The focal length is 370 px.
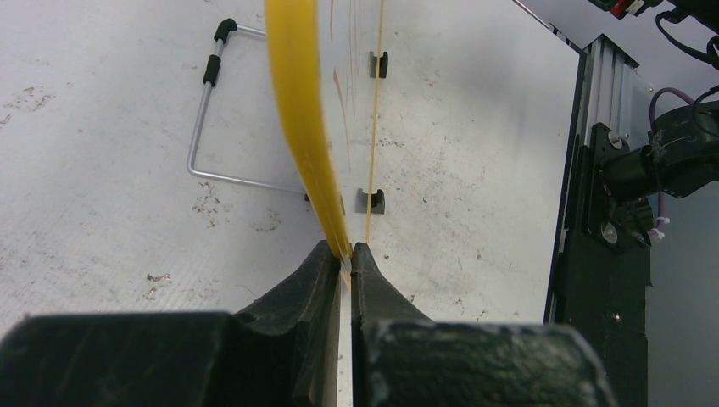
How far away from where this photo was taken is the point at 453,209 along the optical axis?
1.265ft

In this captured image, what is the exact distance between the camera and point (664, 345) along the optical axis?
45.3cm

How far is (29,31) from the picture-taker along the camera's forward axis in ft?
0.904

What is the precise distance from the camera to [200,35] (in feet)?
1.084

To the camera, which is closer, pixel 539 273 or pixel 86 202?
pixel 86 202

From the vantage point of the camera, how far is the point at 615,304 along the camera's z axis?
0.435 m

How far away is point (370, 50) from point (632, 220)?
0.414 m

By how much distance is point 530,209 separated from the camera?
433 millimetres

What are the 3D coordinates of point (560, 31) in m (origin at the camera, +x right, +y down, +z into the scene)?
(0.357, -0.311, 0.640)

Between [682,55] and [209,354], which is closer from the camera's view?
[209,354]

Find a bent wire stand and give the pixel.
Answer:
(199,127)

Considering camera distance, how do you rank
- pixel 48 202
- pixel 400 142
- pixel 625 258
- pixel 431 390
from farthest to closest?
pixel 625 258 > pixel 400 142 > pixel 48 202 > pixel 431 390

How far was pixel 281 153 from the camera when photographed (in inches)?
12.83

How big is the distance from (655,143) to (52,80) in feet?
1.942

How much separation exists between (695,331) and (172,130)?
0.674m

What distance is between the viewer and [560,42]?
581mm

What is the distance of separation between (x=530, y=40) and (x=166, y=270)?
0.571 m

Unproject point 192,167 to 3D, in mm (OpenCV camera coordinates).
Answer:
(-131, -33, 292)
